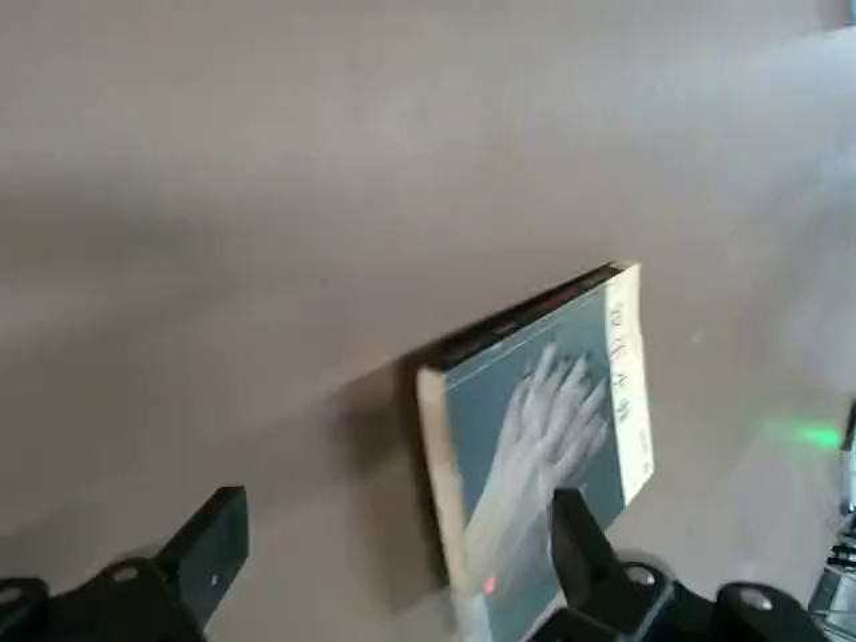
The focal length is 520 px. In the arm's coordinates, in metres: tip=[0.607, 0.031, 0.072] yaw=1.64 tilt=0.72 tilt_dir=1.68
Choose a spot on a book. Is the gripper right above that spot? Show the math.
Book: at (532, 397)
Going straight down, the gripper lands at: (296, 441)
Error right in the picture ~ 0.120 m
Error up in the picture ~ 0.003 m
Picture right, in the arm's axes = (cos(yaw), sin(yaw)) = (cos(1.64), sin(1.64)) = (-0.069, 0.998)
Picture up, in the arm's axes = (-sin(yaw), cos(yaw)) = (-0.998, -0.069)
Move = error right * picture right + error up * picture up = 0.120 * (-0.069, 0.998) + 0.003 * (-0.998, -0.069) = (-0.011, 0.120) m
New position = tip + move = (0.607, 0.031) + (-0.011, 0.120) = (0.596, 0.151) m
Length of the move = sqrt((-0.011)**2 + 0.120**2) = 0.121 m
Lined up (within 0.02 m)? 0.121 >= 0.02, so no
